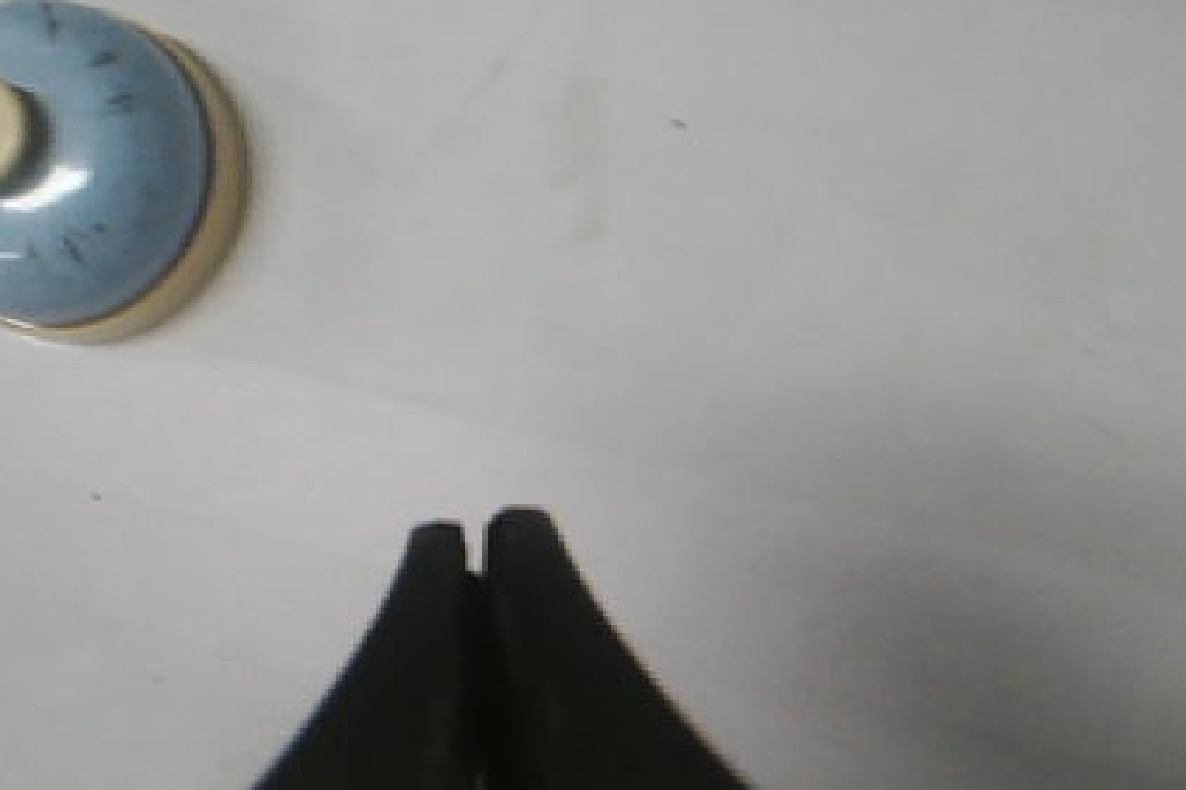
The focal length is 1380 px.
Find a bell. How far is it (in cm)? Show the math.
Pixel: (46, 161)
Opposite edges: (4, 322), (122, 17)
Size in pixels = √((122 − 4)² + (322 − 17)²) = 327 px
Physical size ≈ 5.9 cm
Depth = focal length × physical size ÷ size in pixels = 1380 × 5.9 ÷ 327 = 24.9 cm
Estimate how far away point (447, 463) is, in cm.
25.5
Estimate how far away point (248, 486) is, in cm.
26.0
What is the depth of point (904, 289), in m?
0.250
